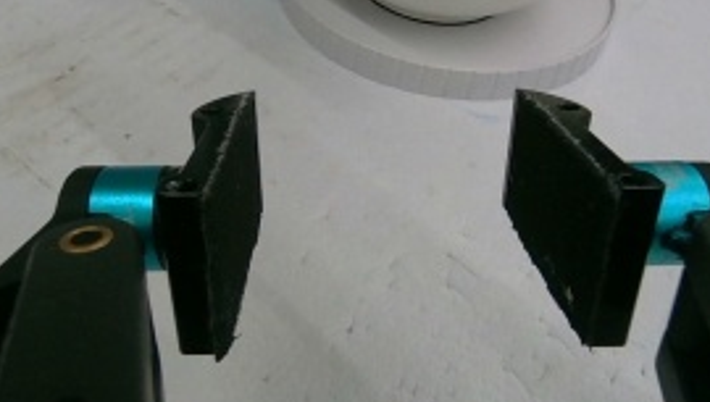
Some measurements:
Given pixel (401,38) and pixel (140,198), return the one farther from the camera. -> pixel (401,38)
Which is nearest the camera out of pixel (351,216) and pixel (698,95)? -> pixel (351,216)
How far do you reckon pixel (140,198) is from pixel (253,392)? -> around 92 millimeters
farther from camera: pixel (537,208) than pixel (253,392)? Reply YES or NO. -> NO
